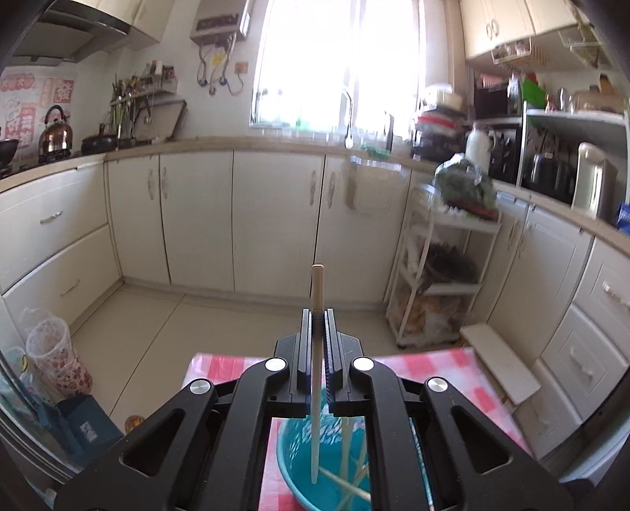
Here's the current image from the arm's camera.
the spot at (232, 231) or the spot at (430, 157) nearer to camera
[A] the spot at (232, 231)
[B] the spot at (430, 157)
A
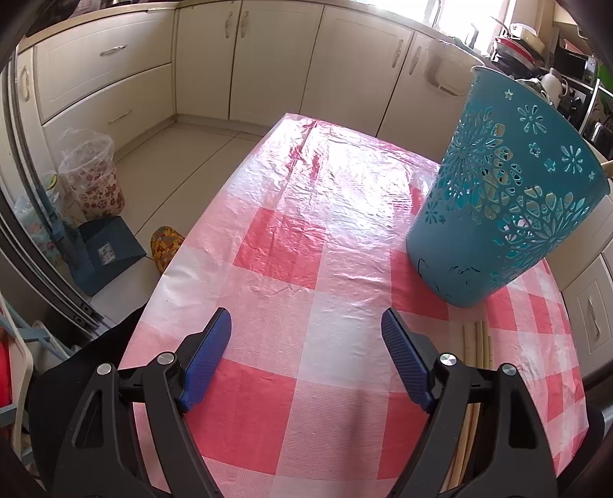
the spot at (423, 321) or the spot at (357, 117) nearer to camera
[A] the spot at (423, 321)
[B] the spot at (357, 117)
A
